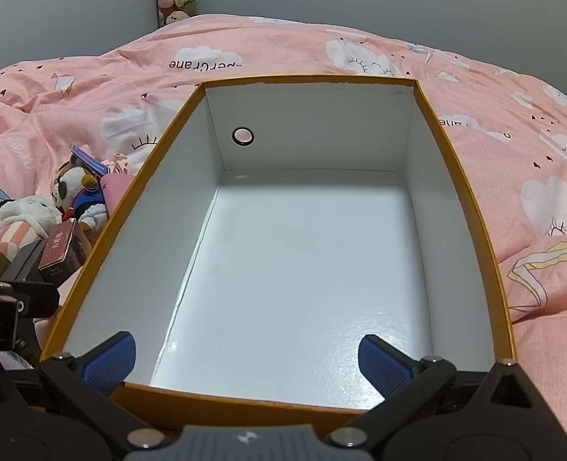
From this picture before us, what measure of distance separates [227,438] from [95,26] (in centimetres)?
209.3

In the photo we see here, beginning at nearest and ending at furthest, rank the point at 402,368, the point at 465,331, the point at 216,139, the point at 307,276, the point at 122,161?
the point at 402,368
the point at 465,331
the point at 307,276
the point at 216,139
the point at 122,161

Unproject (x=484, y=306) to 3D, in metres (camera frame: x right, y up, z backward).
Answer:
(0.093, -0.033, -0.137)

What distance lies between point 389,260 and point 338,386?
0.121 m

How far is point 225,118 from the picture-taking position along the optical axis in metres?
0.350

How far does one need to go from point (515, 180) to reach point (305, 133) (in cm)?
24.6

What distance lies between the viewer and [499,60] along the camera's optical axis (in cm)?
158.5

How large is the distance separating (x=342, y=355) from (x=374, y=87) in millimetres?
244

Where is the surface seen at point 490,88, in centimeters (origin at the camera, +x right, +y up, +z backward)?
(62.7, 43.0, -83.6)

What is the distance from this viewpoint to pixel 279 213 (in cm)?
34.6

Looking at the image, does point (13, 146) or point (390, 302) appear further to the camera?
point (13, 146)

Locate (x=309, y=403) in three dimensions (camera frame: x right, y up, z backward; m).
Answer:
(0.020, -0.117, -0.213)

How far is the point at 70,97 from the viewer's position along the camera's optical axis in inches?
20.10

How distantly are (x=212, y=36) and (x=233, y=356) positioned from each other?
0.729 metres

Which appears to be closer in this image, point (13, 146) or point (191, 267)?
point (191, 267)

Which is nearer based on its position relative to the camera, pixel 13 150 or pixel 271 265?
pixel 271 265

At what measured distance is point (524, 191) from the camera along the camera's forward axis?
31.7 centimetres

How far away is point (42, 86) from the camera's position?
0.492 meters

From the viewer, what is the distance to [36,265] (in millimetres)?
203

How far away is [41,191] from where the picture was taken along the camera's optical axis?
14.67 inches

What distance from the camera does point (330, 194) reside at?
359mm

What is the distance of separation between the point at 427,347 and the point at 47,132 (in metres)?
0.538

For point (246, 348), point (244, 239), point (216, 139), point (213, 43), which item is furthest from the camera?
point (213, 43)
